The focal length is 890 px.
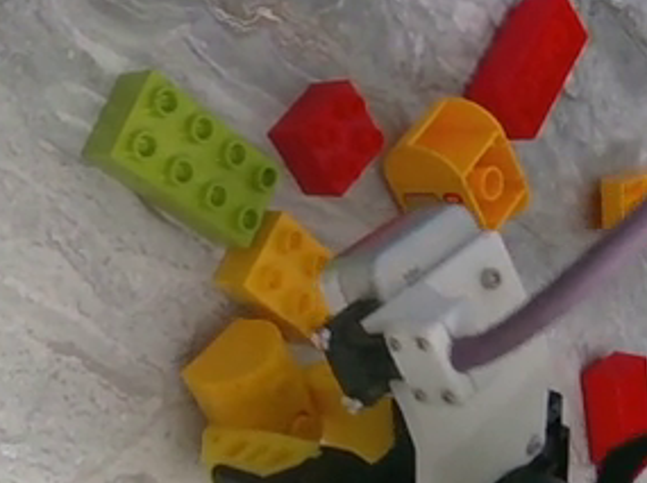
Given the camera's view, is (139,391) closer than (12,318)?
No

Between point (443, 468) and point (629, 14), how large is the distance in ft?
1.157

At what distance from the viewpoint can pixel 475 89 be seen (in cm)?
41.1

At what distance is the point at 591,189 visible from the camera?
1.625 feet

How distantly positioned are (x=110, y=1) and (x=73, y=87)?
0.032m

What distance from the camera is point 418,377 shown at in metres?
0.220

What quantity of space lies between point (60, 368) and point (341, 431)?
9.8 cm

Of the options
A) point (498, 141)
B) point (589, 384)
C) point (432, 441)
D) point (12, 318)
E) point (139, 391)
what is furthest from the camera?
point (589, 384)

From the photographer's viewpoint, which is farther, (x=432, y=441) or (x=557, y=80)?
(x=557, y=80)

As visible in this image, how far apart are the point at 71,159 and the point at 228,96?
0.222 ft

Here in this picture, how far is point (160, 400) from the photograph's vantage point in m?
0.310

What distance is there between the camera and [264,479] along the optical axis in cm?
26.6

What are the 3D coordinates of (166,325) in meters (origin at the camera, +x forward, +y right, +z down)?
(0.310, -0.055, 0.030)

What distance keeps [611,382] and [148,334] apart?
0.286m

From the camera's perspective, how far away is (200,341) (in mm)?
321

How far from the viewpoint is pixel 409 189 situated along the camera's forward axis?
37.5 cm

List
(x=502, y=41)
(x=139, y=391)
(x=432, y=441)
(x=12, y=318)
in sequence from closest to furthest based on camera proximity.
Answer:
(x=432, y=441), (x=12, y=318), (x=139, y=391), (x=502, y=41)

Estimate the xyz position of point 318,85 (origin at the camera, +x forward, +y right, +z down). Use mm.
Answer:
(347, -3, -59)

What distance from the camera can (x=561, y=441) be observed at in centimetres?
29.3

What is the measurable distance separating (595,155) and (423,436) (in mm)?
306

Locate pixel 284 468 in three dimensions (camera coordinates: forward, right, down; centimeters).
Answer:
(26.9, -1.2, 6.9)

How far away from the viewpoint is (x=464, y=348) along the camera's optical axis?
0.220 meters
